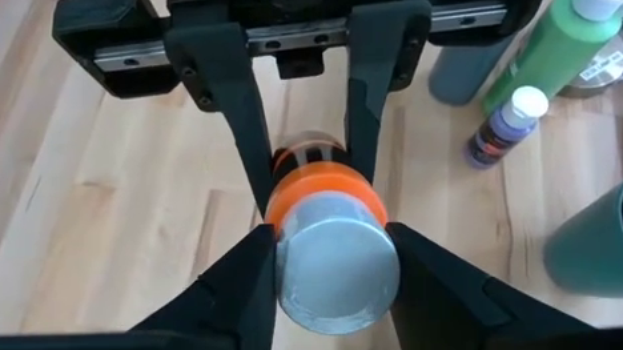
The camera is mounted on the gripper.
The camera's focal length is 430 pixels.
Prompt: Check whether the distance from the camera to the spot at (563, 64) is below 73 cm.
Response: Yes

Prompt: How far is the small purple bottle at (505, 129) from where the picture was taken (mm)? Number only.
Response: 347

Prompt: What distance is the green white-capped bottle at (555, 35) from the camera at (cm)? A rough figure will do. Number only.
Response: 32

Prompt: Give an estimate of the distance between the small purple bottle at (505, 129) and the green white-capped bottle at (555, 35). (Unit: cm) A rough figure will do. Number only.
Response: 8

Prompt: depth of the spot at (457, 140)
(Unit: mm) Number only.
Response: 424

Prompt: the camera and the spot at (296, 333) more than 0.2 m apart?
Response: Yes

